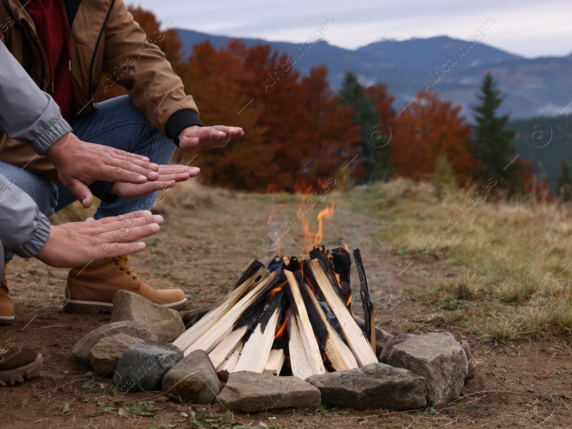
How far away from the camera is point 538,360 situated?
2360mm

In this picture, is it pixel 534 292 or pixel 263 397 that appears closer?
pixel 263 397

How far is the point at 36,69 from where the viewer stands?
230 cm

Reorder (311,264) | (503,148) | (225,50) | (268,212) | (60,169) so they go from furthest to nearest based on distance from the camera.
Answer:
(503,148), (225,50), (268,212), (311,264), (60,169)

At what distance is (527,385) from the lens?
205 centimetres

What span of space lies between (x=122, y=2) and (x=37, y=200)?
124 centimetres

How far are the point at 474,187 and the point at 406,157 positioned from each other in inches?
844

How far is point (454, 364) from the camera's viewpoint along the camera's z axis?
1.88 m

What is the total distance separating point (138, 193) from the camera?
6.97 ft

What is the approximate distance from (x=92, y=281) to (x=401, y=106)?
121ft

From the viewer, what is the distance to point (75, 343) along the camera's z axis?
90.4 inches

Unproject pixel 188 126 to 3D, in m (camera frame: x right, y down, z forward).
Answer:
(-0.50, -0.46, 2.46)

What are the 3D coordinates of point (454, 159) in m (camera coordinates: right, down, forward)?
(13.43, -4.39, 37.21)

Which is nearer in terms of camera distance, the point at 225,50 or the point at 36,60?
the point at 36,60

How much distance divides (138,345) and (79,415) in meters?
0.37

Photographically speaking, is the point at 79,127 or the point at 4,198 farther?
the point at 79,127

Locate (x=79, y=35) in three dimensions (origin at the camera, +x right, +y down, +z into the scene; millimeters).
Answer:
(-1057, -918, 2439)

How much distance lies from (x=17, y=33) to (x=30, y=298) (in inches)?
65.5

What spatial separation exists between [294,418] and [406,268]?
2.97m

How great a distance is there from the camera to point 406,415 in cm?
169

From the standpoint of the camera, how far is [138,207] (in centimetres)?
273

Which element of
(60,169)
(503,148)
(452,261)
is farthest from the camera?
(503,148)

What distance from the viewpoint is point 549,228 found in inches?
245
